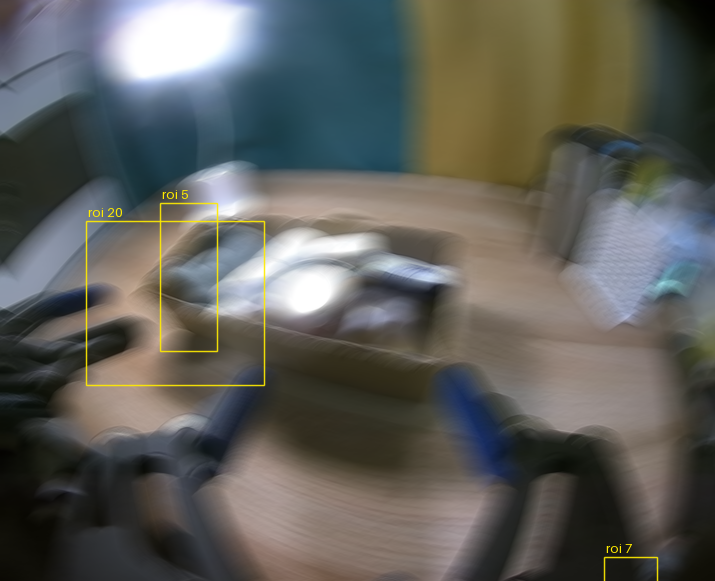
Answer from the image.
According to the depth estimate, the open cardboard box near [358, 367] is 0.16 m from the camera.
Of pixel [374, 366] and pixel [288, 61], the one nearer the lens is pixel [374, 366].
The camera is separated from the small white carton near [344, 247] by 0.21 m.
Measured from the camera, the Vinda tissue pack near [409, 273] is 0.18 m away.
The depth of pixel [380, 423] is 0.18 m.
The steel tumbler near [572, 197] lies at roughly 0.22 m from the camera.
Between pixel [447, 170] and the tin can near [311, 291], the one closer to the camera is the tin can near [311, 291].
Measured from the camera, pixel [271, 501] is 0.14 m away.
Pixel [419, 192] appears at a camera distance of 0.43 m.
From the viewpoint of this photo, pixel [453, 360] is 0.21 m away.
